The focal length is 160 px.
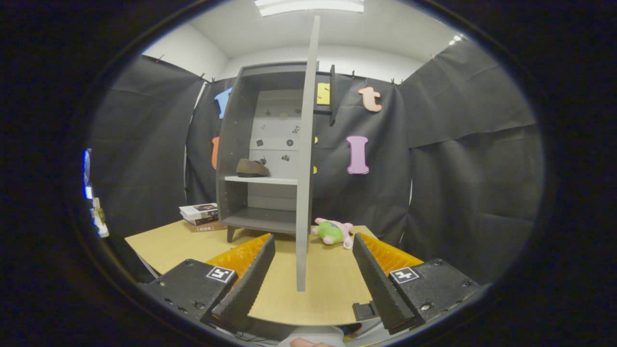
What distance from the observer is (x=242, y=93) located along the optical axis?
0.605 m

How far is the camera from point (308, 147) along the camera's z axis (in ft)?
0.616

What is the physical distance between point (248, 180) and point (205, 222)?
42.1 cm

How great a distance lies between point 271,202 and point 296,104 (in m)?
0.644

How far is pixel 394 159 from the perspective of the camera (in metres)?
1.050

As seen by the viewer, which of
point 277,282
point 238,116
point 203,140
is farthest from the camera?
point 203,140

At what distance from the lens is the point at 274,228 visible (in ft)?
1.735

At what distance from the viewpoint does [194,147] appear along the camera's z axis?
958 millimetres

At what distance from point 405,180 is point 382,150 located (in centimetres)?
31.2

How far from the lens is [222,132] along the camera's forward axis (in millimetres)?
527

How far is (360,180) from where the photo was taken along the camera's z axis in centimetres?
104.8

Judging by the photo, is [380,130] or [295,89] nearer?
[295,89]

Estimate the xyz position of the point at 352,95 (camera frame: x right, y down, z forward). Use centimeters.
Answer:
(30.6, -75.8, 105.0)

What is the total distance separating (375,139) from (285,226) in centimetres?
90.0

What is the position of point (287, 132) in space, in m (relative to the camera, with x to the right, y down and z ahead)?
(-0.139, -0.295, 0.813)

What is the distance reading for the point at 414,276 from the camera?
6.1 cm

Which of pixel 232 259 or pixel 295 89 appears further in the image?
pixel 295 89
